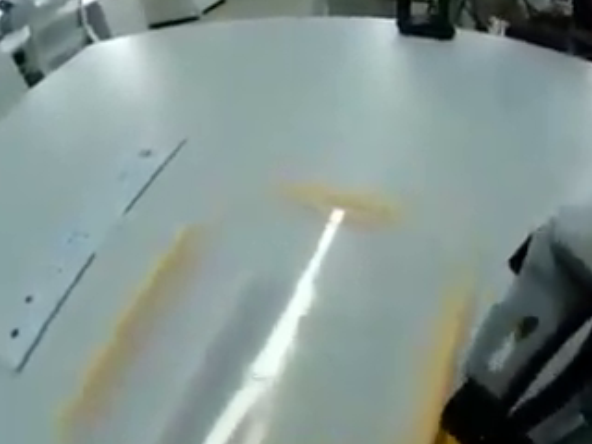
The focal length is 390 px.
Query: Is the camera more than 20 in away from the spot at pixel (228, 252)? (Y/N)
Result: N
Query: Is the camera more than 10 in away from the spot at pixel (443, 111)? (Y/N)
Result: Y
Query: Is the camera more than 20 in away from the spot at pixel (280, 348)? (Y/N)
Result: N
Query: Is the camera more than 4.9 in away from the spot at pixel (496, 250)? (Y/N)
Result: Y
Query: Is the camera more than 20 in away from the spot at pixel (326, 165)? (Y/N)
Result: N
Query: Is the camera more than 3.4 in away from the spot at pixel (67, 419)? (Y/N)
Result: Y
